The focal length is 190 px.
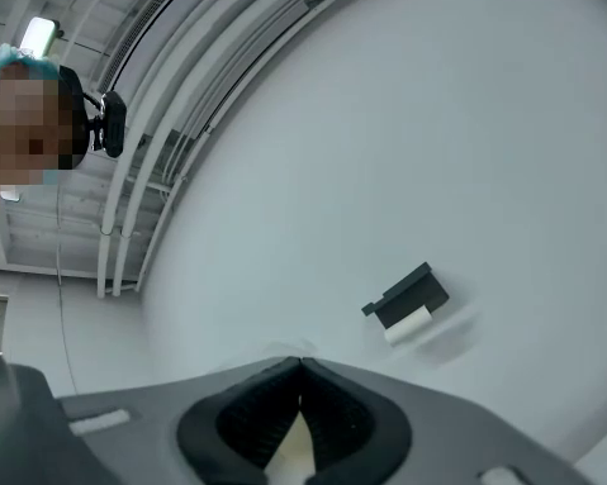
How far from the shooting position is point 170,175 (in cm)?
135.7

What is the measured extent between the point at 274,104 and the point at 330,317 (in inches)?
43.97

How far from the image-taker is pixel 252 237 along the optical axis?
0.84 metres

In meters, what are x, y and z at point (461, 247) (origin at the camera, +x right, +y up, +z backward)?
(0.401, -0.005, -0.407)

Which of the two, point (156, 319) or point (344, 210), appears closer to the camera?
point (344, 210)

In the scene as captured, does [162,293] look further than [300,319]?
Yes

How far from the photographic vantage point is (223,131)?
49.28 inches

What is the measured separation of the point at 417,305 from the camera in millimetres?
423

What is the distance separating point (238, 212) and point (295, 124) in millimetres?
500

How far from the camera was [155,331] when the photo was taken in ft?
4.90

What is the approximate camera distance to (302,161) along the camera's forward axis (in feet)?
2.49

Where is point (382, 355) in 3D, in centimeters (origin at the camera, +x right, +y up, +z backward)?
(22.1, -31.0, -45.7)

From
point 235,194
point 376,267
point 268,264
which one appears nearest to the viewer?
point 376,267

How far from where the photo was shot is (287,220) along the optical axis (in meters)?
0.74

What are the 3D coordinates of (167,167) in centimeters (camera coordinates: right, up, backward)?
(-107.6, 62.0, -131.5)

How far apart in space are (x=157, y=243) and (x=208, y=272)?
117.8 centimetres

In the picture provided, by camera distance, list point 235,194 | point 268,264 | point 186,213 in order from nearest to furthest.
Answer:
point 268,264, point 235,194, point 186,213

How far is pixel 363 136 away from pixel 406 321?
0.61 metres

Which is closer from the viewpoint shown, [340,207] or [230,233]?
[340,207]

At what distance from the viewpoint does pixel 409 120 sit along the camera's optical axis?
21.36 inches

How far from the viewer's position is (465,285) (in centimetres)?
38.4

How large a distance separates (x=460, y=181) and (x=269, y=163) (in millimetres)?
761

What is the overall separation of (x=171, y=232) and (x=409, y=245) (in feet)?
5.71
